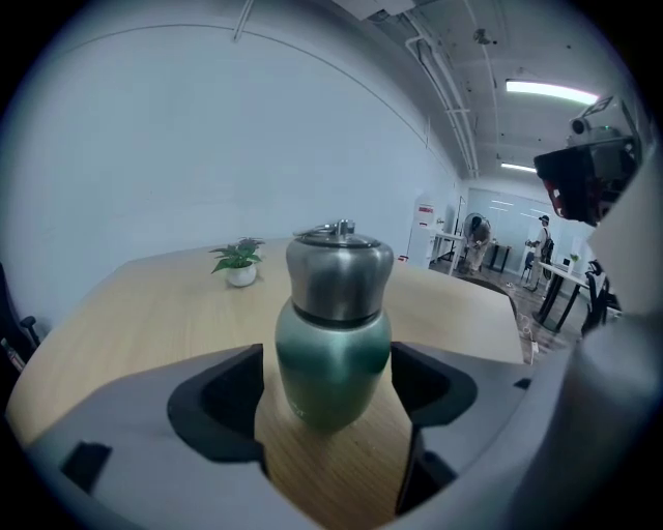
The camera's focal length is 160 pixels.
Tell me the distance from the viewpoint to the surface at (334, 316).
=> The camera is 8.3 centimeters from the surface at (334, 316).
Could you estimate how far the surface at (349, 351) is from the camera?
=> 8.2 centimeters, roughly.
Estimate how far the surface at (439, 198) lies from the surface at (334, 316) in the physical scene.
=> Straight line: 398.6 centimeters.
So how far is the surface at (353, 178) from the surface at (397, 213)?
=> ~89.9 centimeters
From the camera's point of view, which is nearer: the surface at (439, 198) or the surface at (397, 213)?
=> It looks like the surface at (397, 213) is nearer.
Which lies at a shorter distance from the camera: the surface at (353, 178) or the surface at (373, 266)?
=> That would be the surface at (373, 266).
